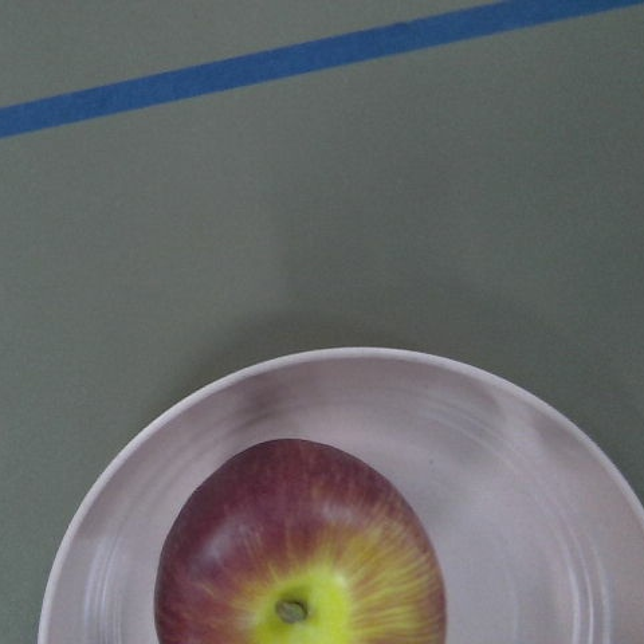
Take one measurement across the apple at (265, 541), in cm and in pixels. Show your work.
Real size ≈ 6.7 cm
Opposite edges: (165, 541), (428, 541)
Size in the image = 428 − 165 = 263 px
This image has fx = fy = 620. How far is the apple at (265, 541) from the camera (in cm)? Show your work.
Distance = focal length × real size ÷ size in the image = 620 × 6.7 ÷ 263 = 15.8 cm
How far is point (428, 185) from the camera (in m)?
0.21
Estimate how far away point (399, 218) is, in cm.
21.3
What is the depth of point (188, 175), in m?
0.21
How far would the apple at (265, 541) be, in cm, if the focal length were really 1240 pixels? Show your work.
Distance = focal length × real size ÷ size in the image = 1240 × 6.7 ÷ 263 = 31.6 cm
